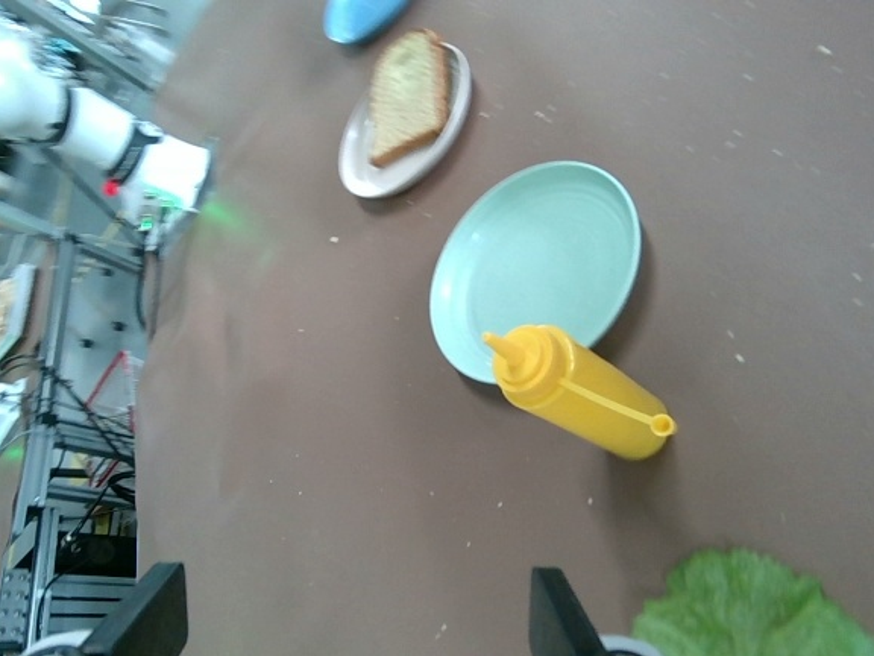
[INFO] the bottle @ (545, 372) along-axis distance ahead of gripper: 13.6 cm
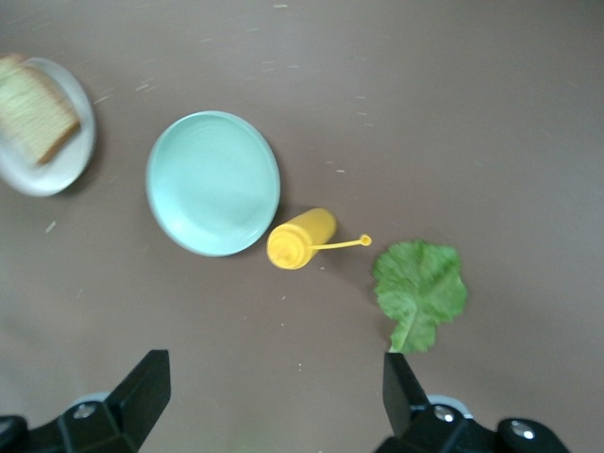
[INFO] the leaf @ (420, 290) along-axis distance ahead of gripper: 30.6 cm
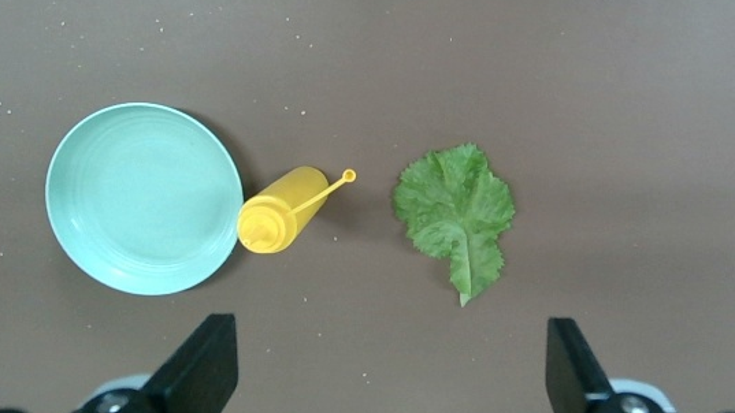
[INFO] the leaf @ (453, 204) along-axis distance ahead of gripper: 38.0 cm
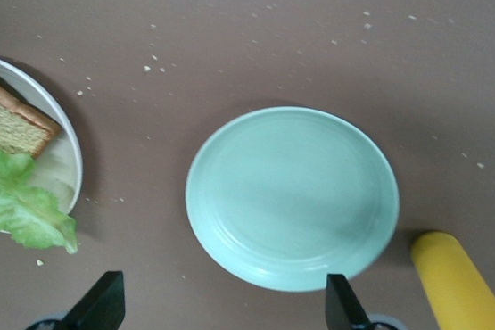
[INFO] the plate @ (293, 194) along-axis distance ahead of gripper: 18.0 cm
